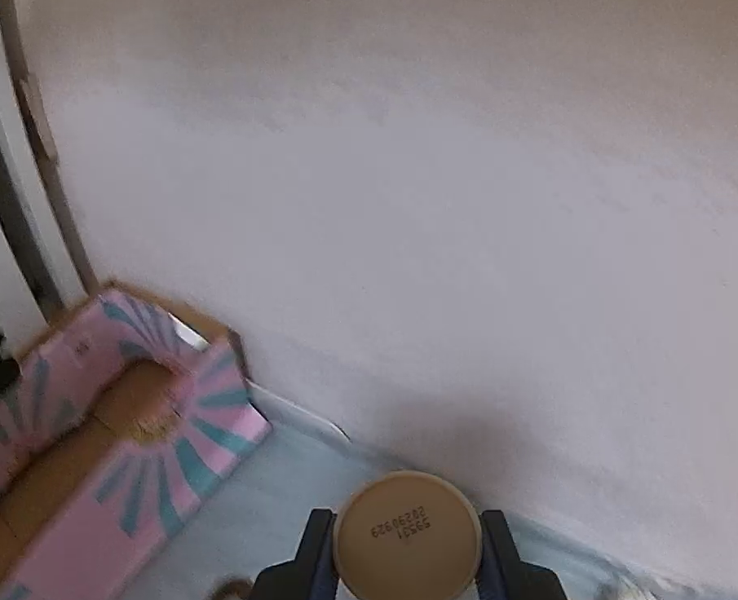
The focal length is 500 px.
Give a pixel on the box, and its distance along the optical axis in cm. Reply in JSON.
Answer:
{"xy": [77, 461], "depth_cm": 36.9}

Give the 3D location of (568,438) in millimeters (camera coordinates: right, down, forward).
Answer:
(105, 70, 241)

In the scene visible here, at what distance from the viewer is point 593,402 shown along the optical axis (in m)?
0.22

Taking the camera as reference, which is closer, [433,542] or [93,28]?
[433,542]

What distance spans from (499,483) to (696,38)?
0.27 meters

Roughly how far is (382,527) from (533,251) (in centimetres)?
13.5

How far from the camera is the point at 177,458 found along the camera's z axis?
31.6 cm

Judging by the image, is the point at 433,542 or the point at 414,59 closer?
the point at 433,542

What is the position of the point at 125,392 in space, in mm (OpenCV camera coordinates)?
(-226, 77, 420)

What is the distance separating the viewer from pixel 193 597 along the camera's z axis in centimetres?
27.4

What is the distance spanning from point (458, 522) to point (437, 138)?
5.96 inches

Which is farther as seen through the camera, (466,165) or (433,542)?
(466,165)

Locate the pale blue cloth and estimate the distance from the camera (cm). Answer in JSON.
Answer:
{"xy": [281, 494], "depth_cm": 33.7}

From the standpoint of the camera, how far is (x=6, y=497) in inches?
13.39

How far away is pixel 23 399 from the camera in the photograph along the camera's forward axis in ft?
1.20

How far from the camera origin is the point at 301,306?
0.30 metres

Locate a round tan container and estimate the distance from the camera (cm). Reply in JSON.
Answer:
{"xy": [408, 543], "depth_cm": 10.4}

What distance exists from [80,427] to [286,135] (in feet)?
1.09

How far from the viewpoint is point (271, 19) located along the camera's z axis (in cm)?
20.0

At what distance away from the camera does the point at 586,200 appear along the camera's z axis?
0.562 feet
